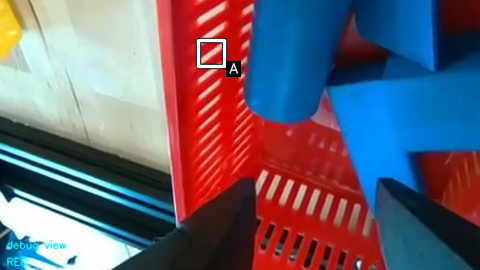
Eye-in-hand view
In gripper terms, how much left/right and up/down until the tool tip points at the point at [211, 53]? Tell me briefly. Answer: Adjust 34 mm left and 35 mm up.
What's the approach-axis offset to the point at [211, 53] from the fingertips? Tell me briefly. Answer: Around 29 mm to go.
